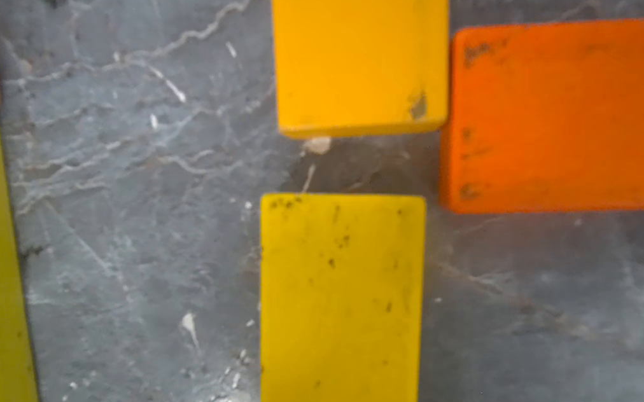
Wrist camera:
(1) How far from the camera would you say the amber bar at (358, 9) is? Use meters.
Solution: 0.076
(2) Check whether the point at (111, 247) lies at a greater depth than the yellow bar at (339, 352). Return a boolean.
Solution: True
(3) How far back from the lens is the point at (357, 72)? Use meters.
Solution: 0.076
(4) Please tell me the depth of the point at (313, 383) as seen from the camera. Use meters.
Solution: 0.075
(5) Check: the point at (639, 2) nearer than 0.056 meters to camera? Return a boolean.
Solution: False
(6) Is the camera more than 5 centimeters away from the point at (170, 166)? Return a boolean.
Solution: True
